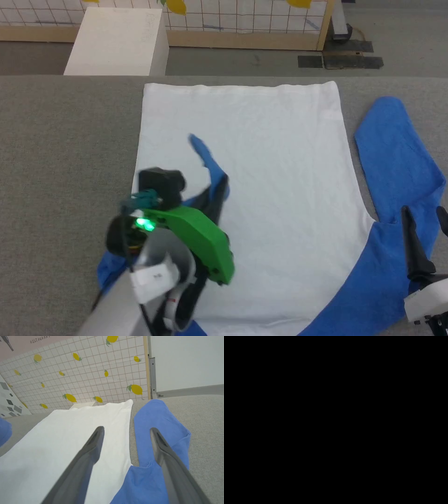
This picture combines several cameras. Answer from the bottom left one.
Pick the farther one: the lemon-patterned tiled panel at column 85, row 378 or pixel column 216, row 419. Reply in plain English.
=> The lemon-patterned tiled panel at column 85, row 378 lies farther out.
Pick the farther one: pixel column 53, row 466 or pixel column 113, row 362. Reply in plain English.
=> Pixel column 113, row 362 lies farther out.
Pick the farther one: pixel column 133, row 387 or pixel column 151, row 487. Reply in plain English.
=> Pixel column 133, row 387 lies farther out.
